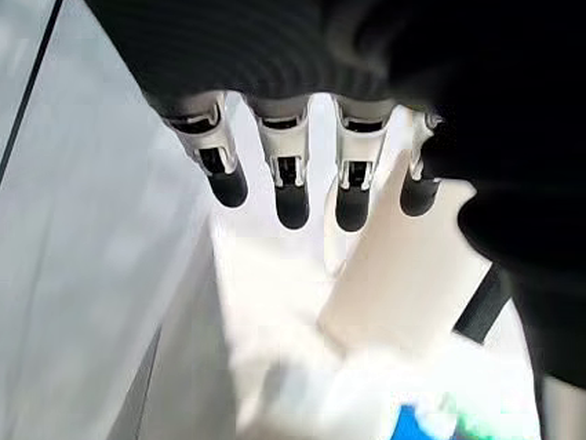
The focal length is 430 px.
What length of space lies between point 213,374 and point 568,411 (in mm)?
196

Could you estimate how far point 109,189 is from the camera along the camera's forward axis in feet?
1.730

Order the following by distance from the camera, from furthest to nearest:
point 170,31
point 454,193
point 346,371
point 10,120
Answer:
1. point 10,120
2. point 454,193
3. point 346,371
4. point 170,31

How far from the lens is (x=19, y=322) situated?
0.521 meters

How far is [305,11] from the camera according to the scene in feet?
0.221

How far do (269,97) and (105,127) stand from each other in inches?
18.64

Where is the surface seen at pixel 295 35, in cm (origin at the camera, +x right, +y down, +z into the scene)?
(0.1, -2.8, 7.3)

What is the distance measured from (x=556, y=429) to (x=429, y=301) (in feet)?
0.715

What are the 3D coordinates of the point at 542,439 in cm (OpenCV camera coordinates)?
(4.5, 4.0, 7.0)

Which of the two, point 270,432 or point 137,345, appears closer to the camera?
point 270,432

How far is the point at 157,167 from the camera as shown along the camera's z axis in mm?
537

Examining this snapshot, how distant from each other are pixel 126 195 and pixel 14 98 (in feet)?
0.446

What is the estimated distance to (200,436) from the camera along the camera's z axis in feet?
0.676

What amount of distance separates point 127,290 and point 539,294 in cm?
54.7

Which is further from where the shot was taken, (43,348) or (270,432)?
(43,348)

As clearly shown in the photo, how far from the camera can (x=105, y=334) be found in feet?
1.786

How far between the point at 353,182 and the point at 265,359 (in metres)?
0.106

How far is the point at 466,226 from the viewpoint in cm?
6.4

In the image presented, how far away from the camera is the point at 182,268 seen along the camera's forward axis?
0.557 m

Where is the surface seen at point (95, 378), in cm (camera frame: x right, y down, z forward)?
(-24.7, 20.1, 54.8)

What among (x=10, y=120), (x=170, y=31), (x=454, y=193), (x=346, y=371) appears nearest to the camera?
(x=170, y=31)

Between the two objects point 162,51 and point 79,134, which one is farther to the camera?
point 79,134

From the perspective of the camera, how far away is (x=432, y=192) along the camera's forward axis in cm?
17.0
